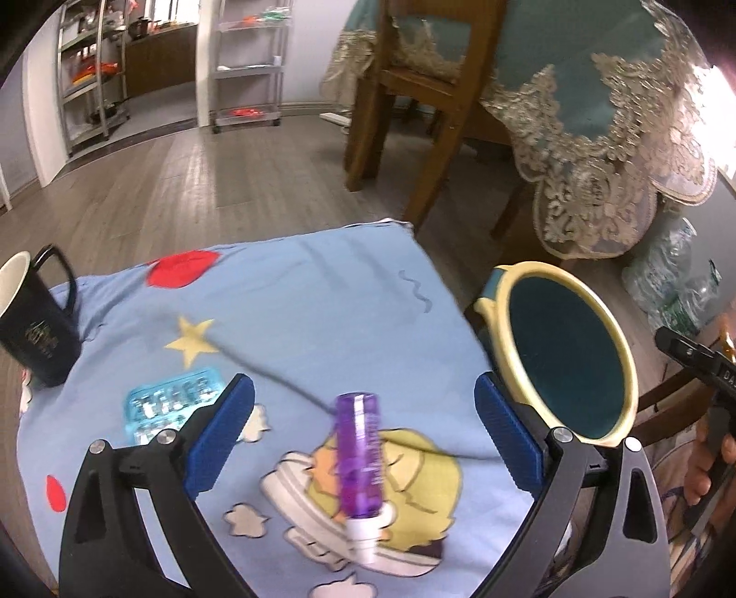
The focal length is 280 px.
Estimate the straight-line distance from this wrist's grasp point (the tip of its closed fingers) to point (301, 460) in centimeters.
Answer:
10.7

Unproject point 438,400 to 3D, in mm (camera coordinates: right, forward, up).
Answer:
(62, 224, -84)

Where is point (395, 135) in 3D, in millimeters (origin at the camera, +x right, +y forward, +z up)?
(160, 1289, 861)

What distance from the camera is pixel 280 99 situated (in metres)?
1.127

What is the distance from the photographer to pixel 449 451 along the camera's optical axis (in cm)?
19.4

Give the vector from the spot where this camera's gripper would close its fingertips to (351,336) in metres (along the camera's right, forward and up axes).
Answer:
(-0.011, 0.121, 0.003)

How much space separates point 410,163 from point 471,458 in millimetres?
1146

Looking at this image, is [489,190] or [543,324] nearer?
[543,324]

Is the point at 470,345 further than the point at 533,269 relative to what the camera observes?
No

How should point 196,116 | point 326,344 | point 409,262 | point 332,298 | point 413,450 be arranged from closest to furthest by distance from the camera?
point 413,450 → point 326,344 → point 332,298 → point 409,262 → point 196,116

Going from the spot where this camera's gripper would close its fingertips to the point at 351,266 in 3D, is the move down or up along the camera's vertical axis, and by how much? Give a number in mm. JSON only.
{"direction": "up", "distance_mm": 72}

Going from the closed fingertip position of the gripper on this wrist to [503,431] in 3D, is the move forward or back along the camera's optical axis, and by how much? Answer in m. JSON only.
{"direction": "back", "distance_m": 0.047}

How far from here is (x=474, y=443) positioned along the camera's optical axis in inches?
7.79

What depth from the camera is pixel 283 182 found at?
829 millimetres

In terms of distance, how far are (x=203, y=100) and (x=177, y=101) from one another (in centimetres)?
100.5

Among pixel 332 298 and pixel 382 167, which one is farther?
pixel 382 167

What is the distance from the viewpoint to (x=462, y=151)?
4.381ft

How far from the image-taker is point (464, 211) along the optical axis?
0.908 m

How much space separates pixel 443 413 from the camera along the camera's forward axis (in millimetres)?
216

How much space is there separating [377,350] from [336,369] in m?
0.041

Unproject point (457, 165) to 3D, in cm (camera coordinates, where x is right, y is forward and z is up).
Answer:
(44.1, 117.9, 63.9)

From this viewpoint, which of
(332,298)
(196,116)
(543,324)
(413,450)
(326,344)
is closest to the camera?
(413,450)

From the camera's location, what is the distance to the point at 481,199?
99.9 cm

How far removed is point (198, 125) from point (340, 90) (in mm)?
953

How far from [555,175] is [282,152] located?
980 mm

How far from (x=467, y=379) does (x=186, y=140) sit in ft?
4.823

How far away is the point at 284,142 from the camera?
3.413 ft
